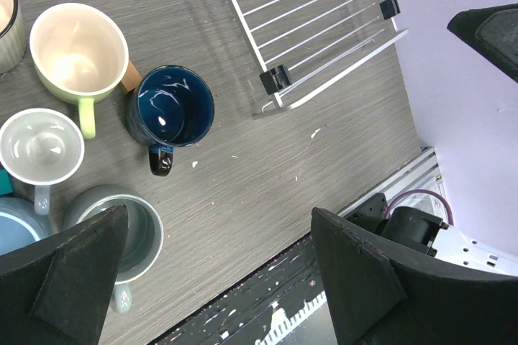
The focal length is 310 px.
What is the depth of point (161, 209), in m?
0.41
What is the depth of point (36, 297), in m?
0.08
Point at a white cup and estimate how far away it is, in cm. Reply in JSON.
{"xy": [40, 141], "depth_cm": 31.8}
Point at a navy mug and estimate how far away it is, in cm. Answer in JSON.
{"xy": [171, 108], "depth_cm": 41.3}
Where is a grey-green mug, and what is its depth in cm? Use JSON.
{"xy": [106, 195], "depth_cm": 31.0}
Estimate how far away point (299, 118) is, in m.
0.53
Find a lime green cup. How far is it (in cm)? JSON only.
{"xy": [78, 47], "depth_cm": 34.3}
